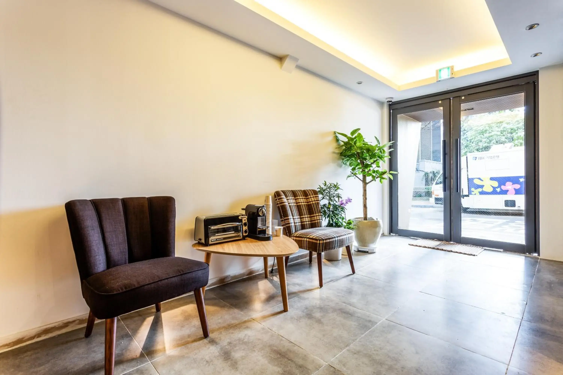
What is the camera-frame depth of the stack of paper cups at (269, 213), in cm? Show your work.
Opposite edges: (268, 195), (268, 235)
True size across the view ≈ 39.0 cm
Size in the image = 235 - 195 = 40 px
Focal length ≈ 260 px
Depth = focal length × true size / size in the image = 260 × 39.0 / 40 = 253.5 cm
